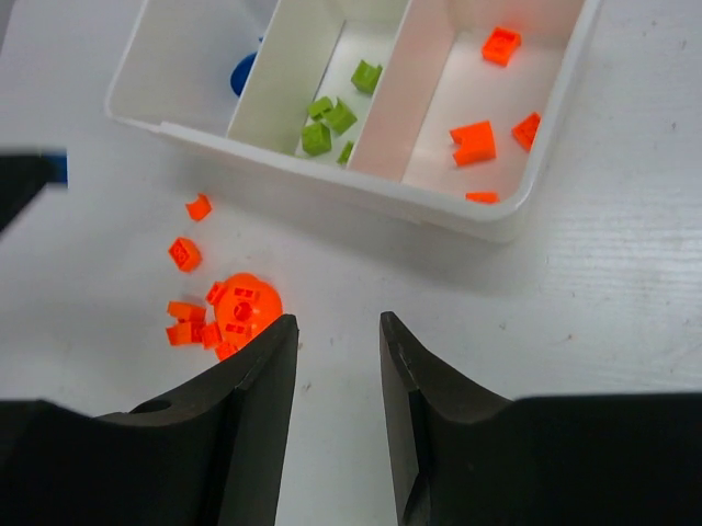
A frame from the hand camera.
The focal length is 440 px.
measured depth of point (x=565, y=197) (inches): 9.0
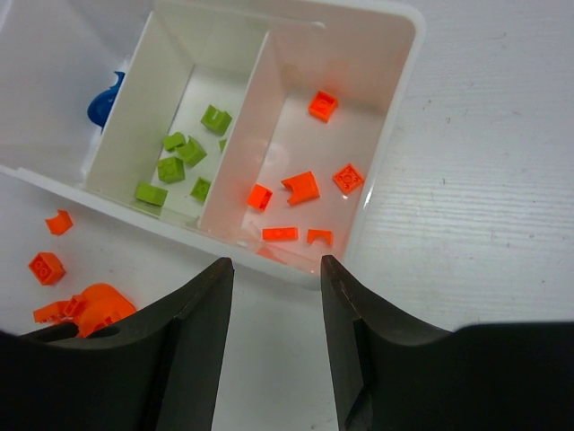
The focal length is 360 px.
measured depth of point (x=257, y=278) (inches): 10.2
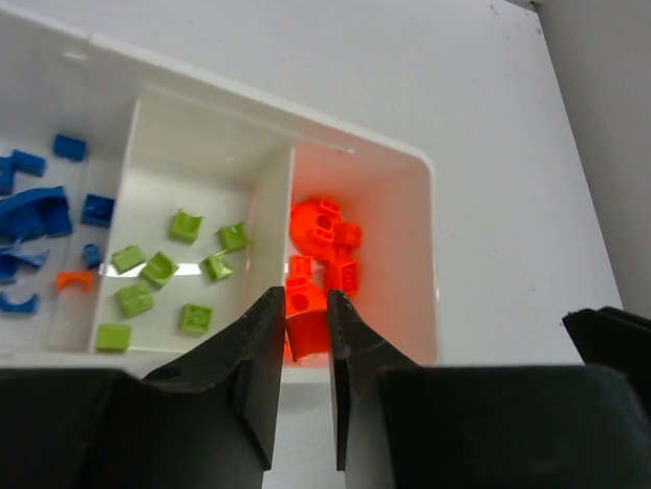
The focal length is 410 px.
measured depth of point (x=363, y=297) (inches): 11.5
